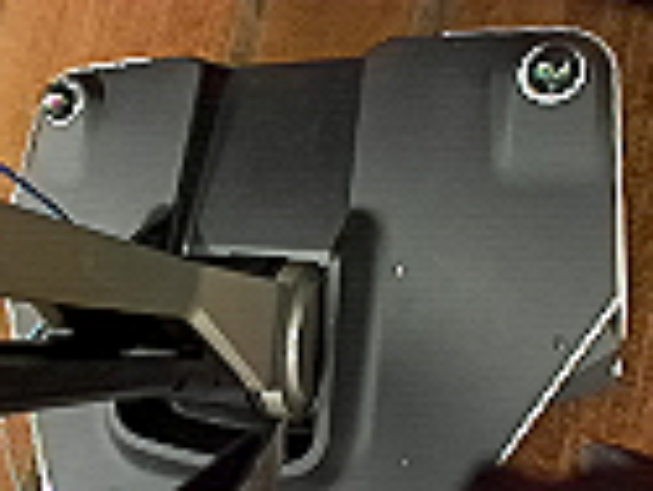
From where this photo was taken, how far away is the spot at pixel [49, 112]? About 0.570 m.
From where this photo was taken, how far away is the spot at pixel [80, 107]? About 0.561 m.
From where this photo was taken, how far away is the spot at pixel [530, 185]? About 0.390 m.
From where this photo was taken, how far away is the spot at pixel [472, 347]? About 0.373 m.
